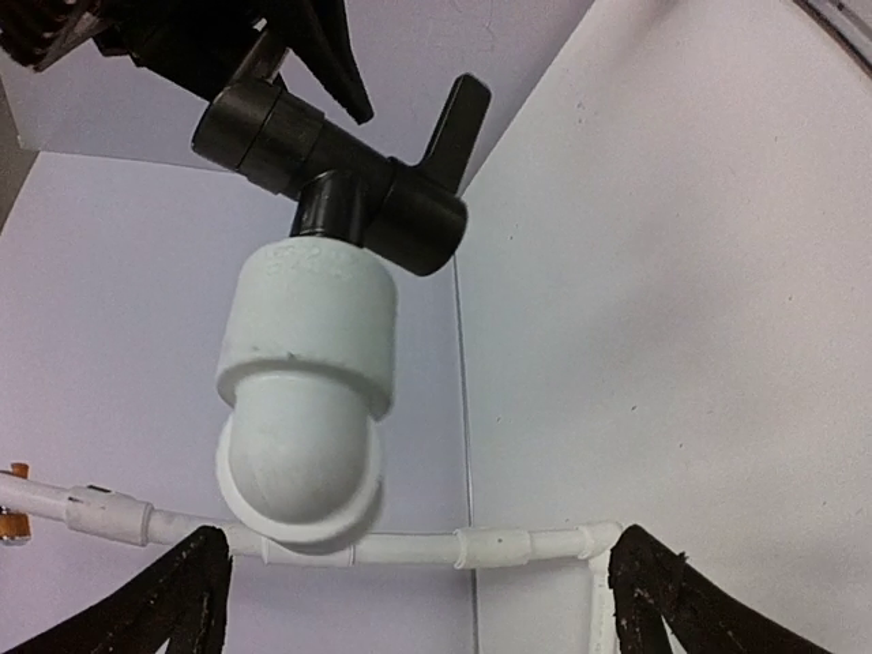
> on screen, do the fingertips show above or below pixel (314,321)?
In the picture, the fingertips are below pixel (314,321).
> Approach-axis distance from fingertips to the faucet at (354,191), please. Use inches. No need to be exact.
Approx. 2 in.
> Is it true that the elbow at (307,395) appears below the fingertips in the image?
No.
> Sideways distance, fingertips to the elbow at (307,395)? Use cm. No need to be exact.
For the elbow at (307,395): 2 cm to the left.
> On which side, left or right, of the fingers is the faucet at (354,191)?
That's left.
